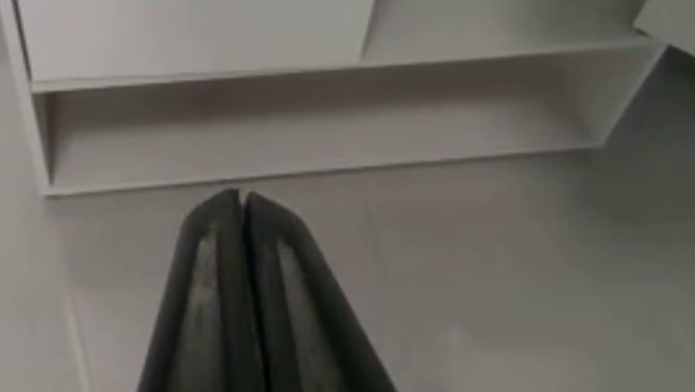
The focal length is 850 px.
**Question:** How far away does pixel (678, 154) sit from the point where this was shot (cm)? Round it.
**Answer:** Roughly 91 centimetres.

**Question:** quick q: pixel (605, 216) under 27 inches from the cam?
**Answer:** No.

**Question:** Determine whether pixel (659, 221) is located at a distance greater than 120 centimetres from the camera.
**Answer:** No.

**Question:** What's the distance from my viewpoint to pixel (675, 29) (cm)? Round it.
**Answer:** Roughly 74 centimetres.

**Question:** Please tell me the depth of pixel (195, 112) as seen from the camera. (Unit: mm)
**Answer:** Roughly 803 millimetres.

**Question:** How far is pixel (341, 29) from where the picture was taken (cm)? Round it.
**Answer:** Roughly 66 centimetres.

